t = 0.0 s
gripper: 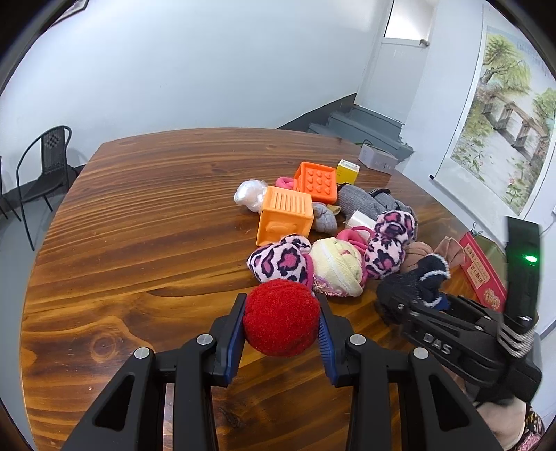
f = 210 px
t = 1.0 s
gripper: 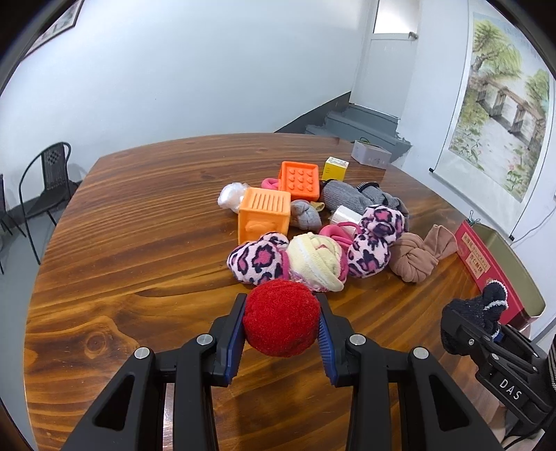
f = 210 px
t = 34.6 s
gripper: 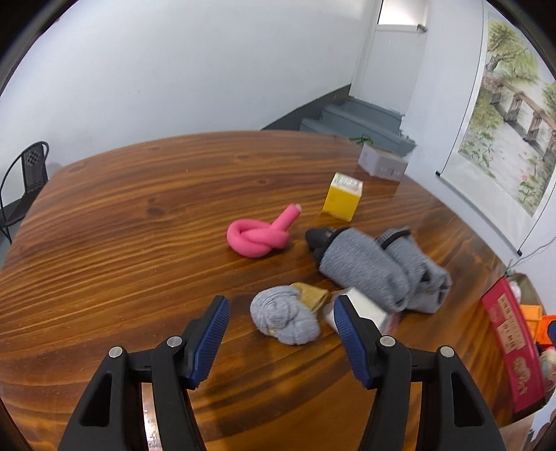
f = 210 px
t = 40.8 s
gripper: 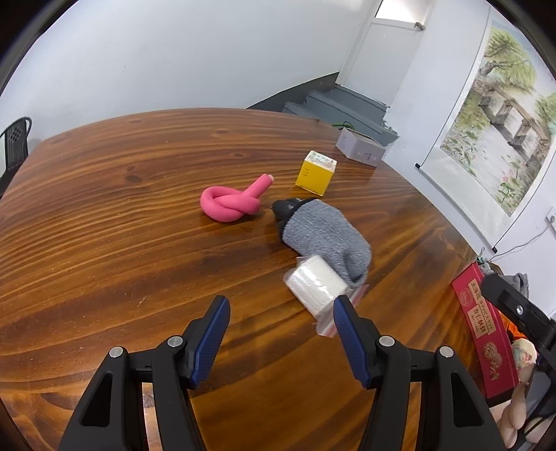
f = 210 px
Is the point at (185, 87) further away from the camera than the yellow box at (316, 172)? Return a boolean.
true
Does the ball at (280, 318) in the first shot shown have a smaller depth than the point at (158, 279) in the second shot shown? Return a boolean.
true
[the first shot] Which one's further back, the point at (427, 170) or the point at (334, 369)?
point at (427, 170)
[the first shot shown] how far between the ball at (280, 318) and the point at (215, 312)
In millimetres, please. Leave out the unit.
104
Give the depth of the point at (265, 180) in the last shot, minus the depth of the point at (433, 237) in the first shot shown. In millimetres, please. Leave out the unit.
-137
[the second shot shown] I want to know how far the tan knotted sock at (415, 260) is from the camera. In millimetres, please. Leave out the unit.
218
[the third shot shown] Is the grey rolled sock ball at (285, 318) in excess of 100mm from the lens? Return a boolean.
true
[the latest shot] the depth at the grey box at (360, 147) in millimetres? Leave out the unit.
455
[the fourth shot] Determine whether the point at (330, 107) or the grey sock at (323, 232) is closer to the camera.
grey sock at (323, 232)
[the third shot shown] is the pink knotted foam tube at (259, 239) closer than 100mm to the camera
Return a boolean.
false
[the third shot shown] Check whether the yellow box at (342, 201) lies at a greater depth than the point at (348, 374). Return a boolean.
true
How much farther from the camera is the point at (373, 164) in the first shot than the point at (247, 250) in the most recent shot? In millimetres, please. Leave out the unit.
380
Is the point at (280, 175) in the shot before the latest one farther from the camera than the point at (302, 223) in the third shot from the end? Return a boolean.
true
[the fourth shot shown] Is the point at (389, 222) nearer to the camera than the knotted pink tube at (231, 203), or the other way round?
knotted pink tube at (231, 203)
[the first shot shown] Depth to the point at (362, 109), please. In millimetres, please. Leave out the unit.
1765
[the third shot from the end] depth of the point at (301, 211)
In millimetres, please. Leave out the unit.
267
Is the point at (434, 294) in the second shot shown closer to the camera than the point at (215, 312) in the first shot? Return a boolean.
false
